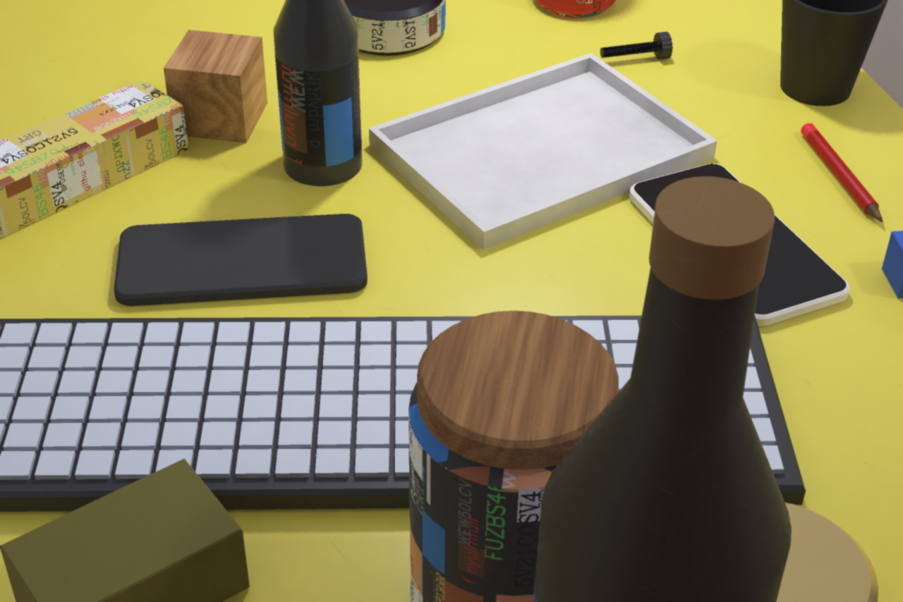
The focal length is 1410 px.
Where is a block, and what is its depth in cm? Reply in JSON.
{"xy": [218, 84], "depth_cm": 89.5}
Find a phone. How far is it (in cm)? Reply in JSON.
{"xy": [240, 259], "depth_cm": 81.2}
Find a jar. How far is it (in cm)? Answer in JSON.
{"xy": [494, 447], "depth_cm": 51.2}
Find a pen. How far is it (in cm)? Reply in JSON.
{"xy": [841, 171], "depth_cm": 88.8}
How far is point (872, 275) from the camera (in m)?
0.821
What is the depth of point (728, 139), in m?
0.930
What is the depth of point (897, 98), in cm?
250.1
